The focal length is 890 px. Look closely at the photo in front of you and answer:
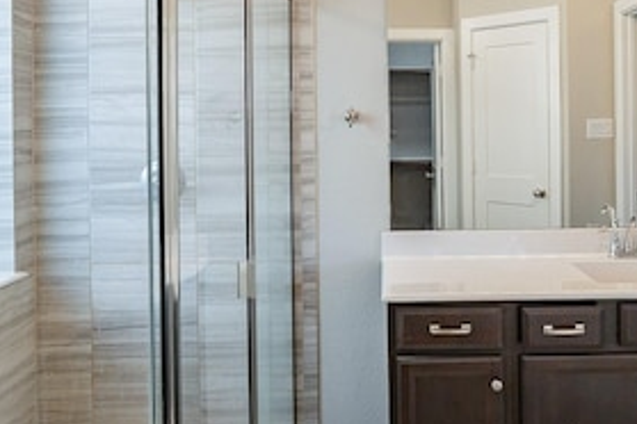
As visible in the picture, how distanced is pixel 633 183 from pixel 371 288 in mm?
1027

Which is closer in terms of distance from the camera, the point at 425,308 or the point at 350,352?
the point at 425,308

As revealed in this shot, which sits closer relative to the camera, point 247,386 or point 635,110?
point 247,386

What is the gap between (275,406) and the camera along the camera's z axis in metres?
2.90

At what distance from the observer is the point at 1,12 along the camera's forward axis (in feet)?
7.78

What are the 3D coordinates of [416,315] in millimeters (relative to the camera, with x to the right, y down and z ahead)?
(291, 300, 2614)

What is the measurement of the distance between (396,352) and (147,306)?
1.08 m

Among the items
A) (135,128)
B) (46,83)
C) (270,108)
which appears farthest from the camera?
(270,108)

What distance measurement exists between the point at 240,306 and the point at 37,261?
0.55 meters

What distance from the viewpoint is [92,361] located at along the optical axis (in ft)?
7.09

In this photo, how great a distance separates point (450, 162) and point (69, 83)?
1.44 m

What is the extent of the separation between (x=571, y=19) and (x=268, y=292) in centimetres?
145

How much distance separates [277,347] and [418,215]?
691mm

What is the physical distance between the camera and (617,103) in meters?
3.09

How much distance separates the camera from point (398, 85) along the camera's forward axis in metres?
3.18

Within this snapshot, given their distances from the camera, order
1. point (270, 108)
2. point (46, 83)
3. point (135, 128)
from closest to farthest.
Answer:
1. point (135, 128)
2. point (46, 83)
3. point (270, 108)

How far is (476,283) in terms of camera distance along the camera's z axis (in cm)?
274

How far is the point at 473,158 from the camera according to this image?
3.18 meters

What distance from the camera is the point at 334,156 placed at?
322 centimetres

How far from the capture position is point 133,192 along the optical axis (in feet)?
6.14

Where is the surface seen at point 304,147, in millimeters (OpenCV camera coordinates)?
(-45, -238, 3224)

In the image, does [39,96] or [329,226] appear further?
[329,226]

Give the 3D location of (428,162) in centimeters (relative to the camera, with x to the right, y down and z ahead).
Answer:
(40, -18, 319)
